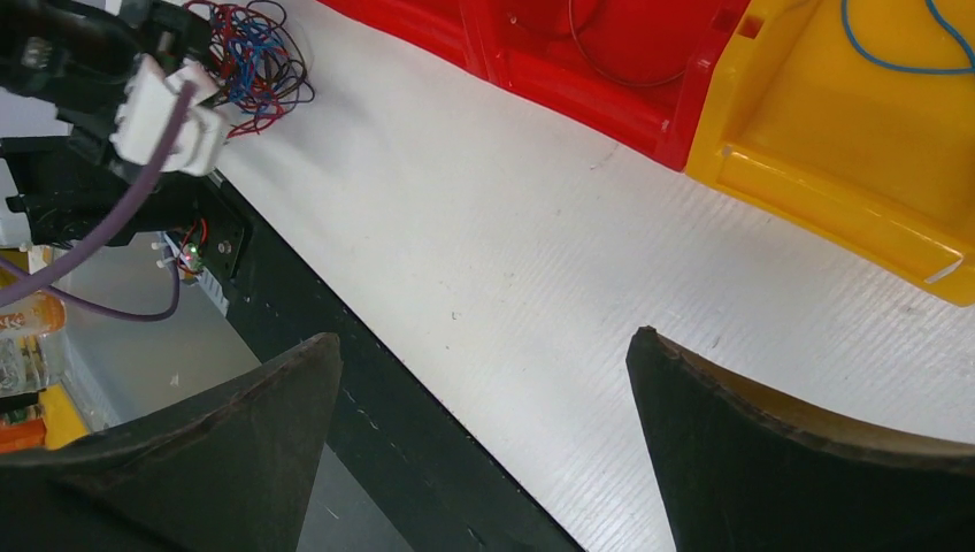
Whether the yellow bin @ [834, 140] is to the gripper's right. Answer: yes
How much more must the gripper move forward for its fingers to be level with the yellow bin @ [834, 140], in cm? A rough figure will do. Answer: 11 cm.
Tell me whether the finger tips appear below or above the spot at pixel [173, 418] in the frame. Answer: Above.
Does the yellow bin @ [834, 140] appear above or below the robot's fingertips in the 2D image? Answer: Above.
